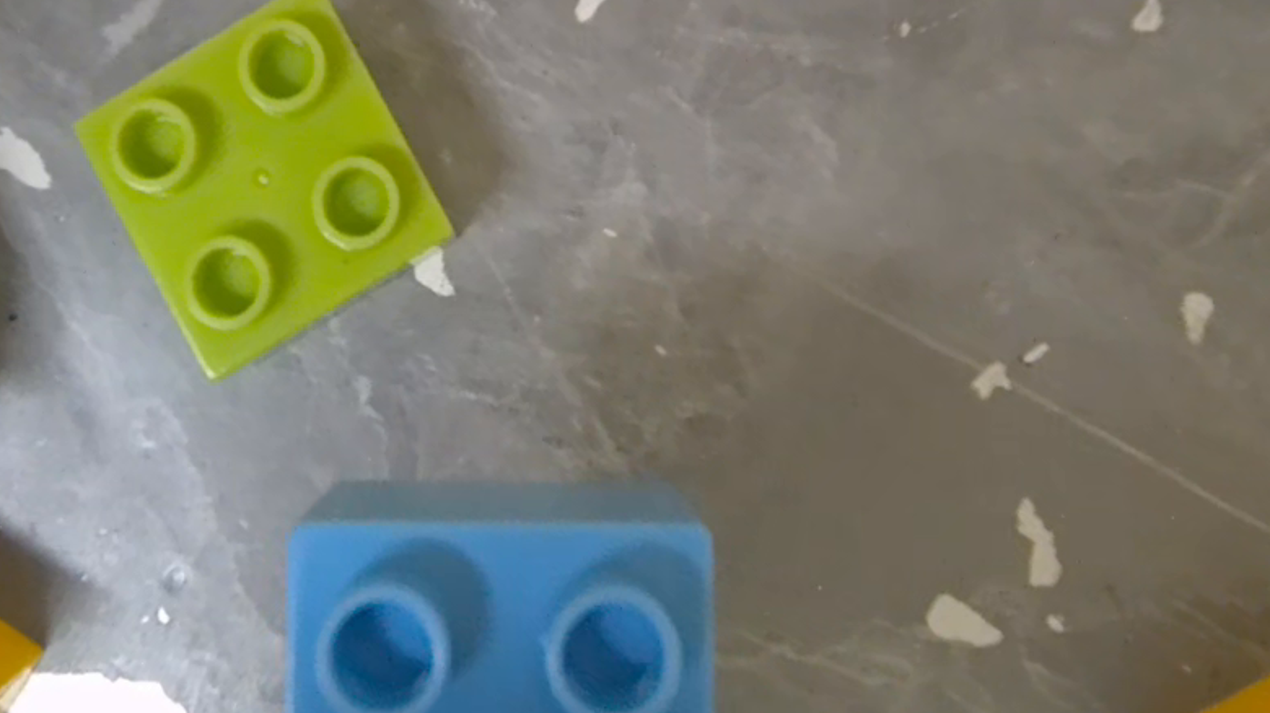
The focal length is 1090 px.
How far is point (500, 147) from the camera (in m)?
0.143
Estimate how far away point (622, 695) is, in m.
0.078
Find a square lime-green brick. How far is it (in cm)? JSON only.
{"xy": [266, 181], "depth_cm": 12.2}
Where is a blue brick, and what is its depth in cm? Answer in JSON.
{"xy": [503, 622], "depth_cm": 7.8}
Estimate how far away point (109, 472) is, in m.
0.141
